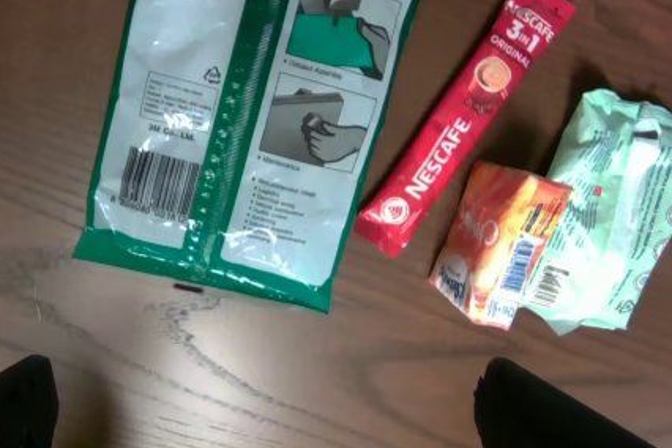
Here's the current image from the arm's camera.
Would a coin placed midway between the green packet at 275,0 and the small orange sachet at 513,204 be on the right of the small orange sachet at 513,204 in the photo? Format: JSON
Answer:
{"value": "no"}
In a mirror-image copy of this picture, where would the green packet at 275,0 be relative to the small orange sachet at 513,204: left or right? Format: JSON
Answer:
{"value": "right"}
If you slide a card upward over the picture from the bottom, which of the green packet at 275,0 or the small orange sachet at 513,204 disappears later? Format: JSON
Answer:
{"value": "the green packet"}
